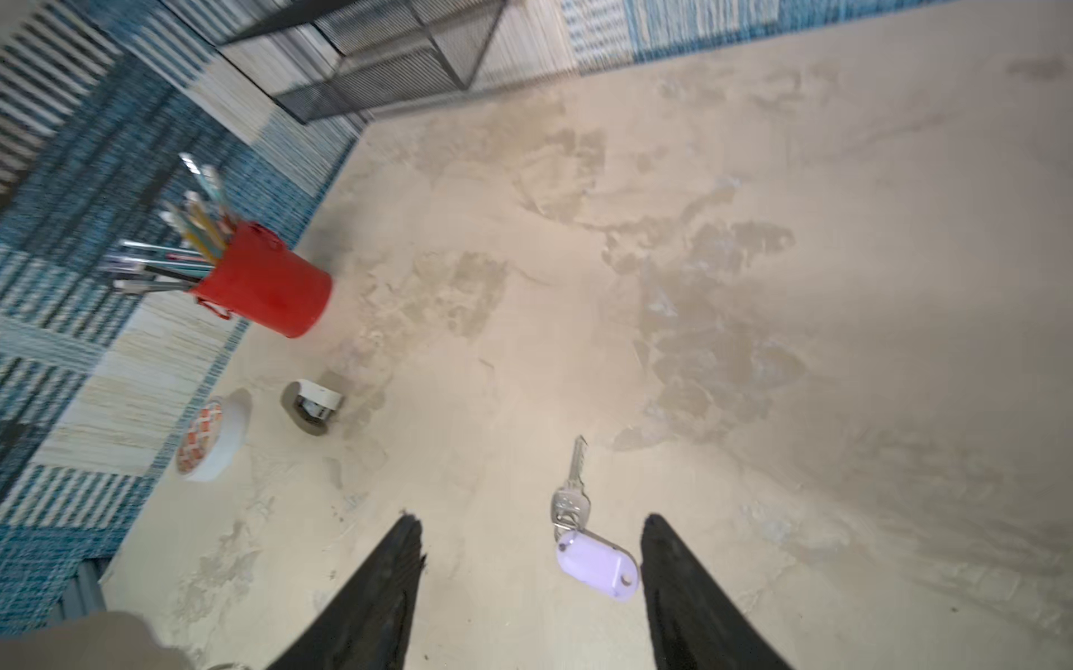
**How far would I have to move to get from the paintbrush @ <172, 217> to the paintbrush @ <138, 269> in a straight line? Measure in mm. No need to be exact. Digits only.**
98

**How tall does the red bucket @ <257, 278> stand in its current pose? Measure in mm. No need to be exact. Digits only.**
105

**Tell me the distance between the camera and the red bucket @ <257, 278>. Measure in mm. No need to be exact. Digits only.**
408

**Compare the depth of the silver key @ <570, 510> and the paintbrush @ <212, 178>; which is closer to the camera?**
silver key

